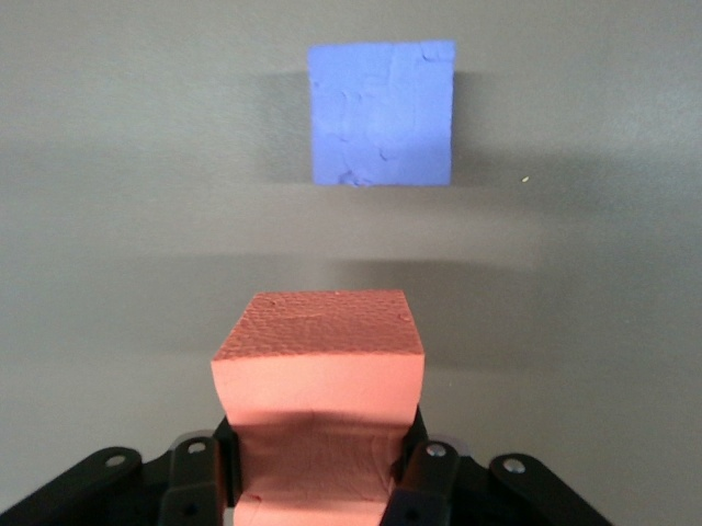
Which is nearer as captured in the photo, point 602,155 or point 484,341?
point 602,155

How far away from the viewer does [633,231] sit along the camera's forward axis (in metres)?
0.244

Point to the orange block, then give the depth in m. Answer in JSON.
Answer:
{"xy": [318, 378], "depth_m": 0.118}

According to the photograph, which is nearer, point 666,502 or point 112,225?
point 112,225

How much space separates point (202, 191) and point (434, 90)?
151mm

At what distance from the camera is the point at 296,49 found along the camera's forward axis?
0.231m

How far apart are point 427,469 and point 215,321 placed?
0.672 feet

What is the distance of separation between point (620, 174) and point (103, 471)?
269mm

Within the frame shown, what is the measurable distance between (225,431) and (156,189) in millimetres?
182

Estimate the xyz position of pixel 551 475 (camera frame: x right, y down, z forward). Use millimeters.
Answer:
(49, 51, 104)

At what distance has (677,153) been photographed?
231mm

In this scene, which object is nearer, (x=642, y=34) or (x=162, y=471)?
(x=162, y=471)

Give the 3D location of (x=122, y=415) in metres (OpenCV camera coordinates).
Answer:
(-0.168, 0.107, 0.304)

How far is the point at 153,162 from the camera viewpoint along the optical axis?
253mm

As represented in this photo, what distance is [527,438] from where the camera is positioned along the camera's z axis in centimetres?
28.6

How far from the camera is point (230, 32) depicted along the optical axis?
23.1 centimetres

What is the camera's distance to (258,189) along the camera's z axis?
0.831 feet

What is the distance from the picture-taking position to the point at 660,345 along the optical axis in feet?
0.858
